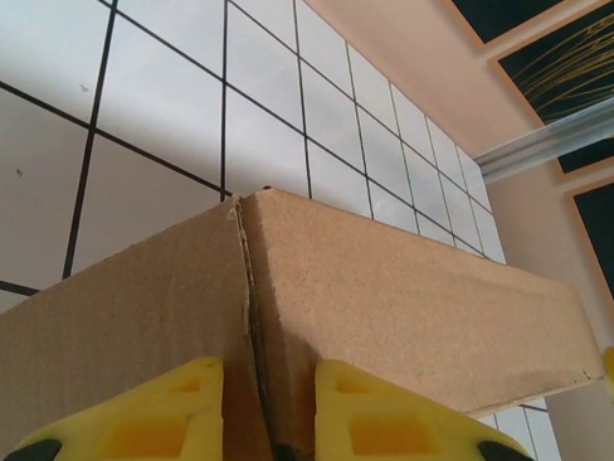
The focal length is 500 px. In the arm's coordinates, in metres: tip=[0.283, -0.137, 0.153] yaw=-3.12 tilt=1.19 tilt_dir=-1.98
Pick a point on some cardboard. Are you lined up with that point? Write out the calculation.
Cardboard: pixel (276, 280)
Going straight down, the gripper lands at: (260, 388)
Gap right in the image ≈ -0.006 m, ignoring height (the point only appears right of the landing spot because of the viewpoint)
Gap up in the image ≈ 0.018 m
Image right, in the arm's axes = (cos(yaw), sin(yaw)) = (cos(-3.12), sin(-3.12)) = (-1.000, -0.022)
Image up, in the arm's axes = (-sin(yaw), cos(yaw)) = (0.022, -1.000)
Move = gap right · image right + gap up · image up = -0.006 · (-1.000, -0.022) + 0.018 · (0.022, -1.000) = (0.006, -0.018) m
Goal = tip + move = (0.283, -0.137) + (0.006, -0.018) = (0.289, -0.155) m
Length of the move = √(0.006² + (-0.018)²) = 0.019 m
Lined up (within 0.02 m)? 0.019 < 0.02, so yes
